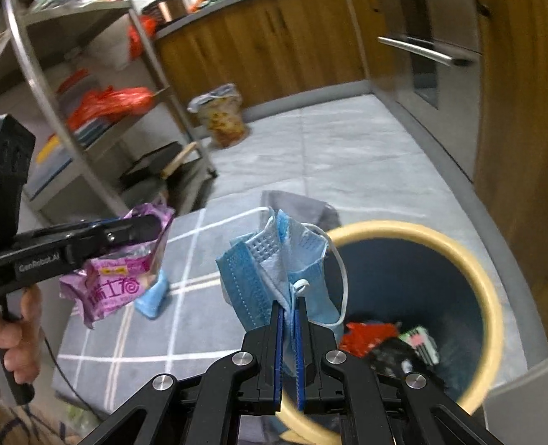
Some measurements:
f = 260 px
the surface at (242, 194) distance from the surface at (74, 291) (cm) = 85
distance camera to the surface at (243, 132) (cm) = 133
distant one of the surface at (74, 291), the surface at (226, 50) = surface at (226, 50)
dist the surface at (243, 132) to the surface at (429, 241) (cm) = 124
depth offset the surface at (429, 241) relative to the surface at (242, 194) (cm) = -70
